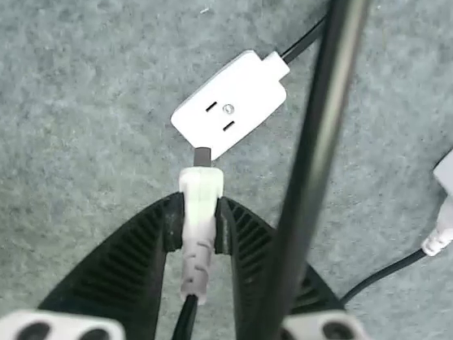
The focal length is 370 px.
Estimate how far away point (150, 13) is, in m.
0.169
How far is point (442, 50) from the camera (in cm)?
17.5
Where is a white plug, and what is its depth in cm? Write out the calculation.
Pixel: (233, 102)
Edges: (189, 141), (282, 61)
Size in the image = √((282 − 189)² + (141 − 61)²) = 123 px
True size ≈ 5.7 cm
Depth = focal length × true size / size in the image = 370 × 5.7 / 123 = 17.1 cm
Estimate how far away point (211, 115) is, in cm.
17.0
